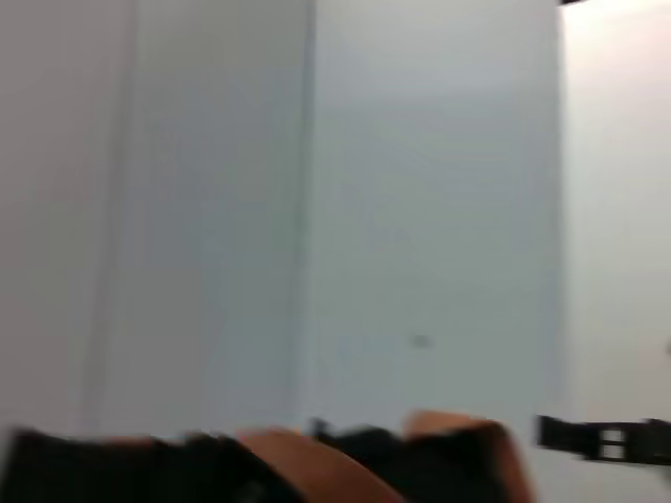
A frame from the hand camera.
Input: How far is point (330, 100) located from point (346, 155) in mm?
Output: 97
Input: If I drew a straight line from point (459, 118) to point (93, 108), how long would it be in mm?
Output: 500
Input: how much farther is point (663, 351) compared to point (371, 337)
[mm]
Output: 673
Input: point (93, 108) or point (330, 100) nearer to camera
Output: point (93, 108)
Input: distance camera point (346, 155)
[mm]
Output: 977
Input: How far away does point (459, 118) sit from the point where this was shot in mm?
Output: 917
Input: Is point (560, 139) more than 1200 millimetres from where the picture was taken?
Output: Nope
